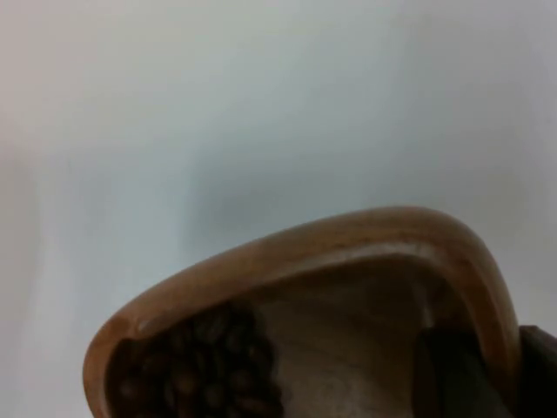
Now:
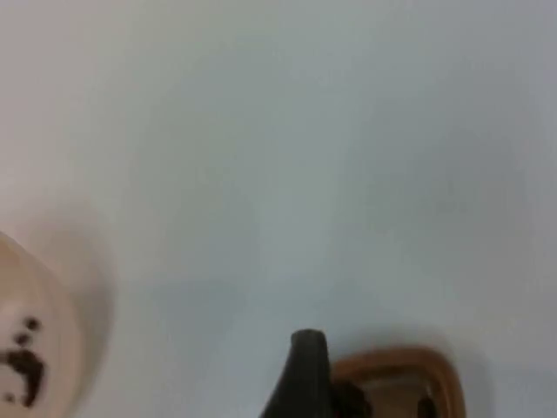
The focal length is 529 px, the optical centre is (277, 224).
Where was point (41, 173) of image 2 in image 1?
out of view
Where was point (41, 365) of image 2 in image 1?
out of view
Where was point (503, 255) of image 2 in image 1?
[519, 51]
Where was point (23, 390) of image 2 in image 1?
out of view
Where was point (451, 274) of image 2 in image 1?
[433, 90]
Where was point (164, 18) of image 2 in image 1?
out of view
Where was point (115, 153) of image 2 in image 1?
out of view
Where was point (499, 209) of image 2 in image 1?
out of view
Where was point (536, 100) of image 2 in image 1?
out of view
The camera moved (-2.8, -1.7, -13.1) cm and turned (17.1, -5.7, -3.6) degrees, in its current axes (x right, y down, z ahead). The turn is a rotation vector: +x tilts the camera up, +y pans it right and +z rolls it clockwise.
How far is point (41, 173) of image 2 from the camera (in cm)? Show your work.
In image 1: out of view, so can't triangulate
Estimated depth ≈ 44.1 cm
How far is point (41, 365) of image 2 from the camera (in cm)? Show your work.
In image 1: out of view, so can't triangulate
Estimated depth ≈ 38.3 cm
